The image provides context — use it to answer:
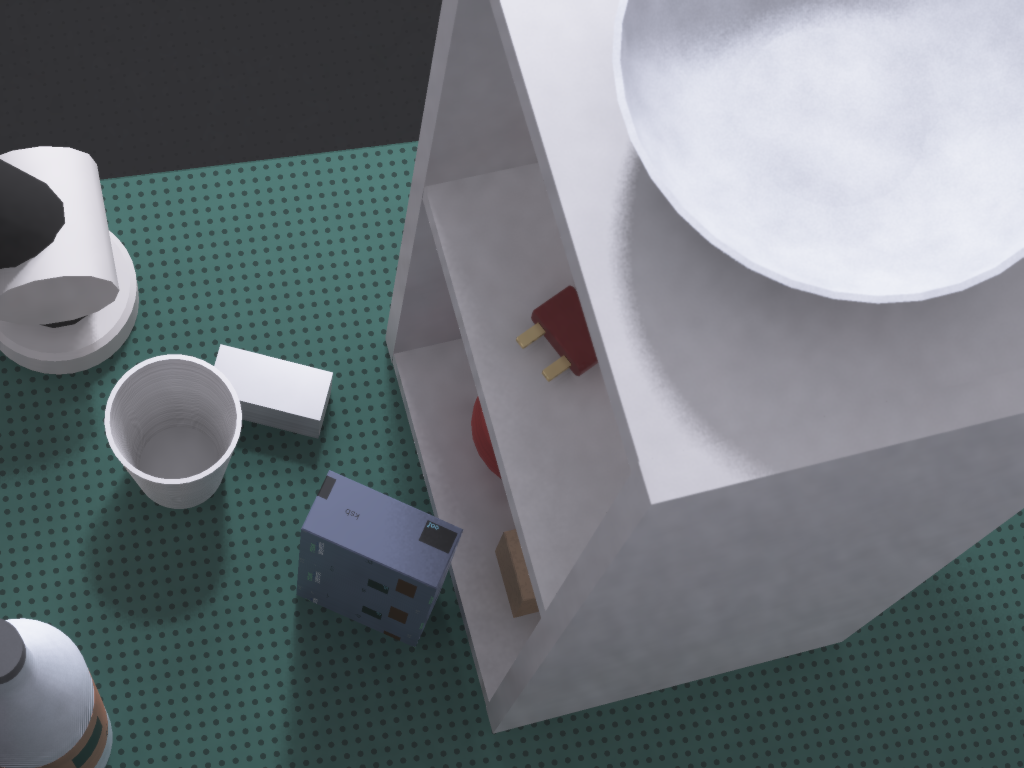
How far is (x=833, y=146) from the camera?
0.842 metres

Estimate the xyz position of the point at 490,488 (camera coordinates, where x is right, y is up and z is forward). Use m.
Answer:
(-0.014, -0.068, 1.366)

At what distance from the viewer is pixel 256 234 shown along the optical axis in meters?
1.420

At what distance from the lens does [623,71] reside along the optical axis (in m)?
0.799

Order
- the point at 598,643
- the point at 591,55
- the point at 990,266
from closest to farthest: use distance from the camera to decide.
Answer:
the point at 990,266 → the point at 591,55 → the point at 598,643

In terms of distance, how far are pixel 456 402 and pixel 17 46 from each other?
0.930 metres

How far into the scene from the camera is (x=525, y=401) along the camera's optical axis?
109.3 cm

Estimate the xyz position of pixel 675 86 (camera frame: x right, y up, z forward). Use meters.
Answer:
(0.064, 0.117, 0.833)

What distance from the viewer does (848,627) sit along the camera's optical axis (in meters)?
1.316

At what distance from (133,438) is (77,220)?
155mm

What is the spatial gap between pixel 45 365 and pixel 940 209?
2.303 feet

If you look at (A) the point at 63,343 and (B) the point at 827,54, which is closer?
(B) the point at 827,54

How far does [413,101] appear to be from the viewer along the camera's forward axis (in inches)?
84.30

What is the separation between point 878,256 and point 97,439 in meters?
0.686

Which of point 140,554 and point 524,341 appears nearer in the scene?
point 524,341

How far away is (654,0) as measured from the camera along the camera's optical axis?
0.825m

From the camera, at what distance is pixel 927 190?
84.0 centimetres
